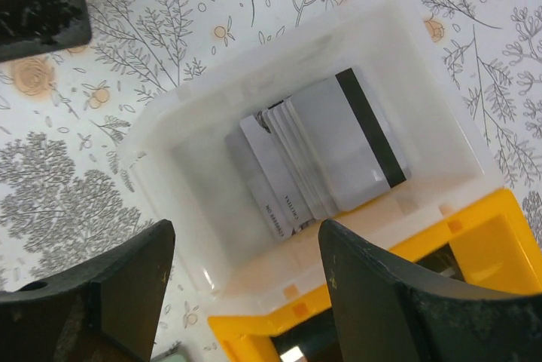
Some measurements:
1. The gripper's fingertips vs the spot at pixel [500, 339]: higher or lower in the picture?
higher
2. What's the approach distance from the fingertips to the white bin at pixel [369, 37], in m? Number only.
0.111
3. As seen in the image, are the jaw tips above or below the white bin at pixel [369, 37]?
below
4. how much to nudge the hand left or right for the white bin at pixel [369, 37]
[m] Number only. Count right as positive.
0.074
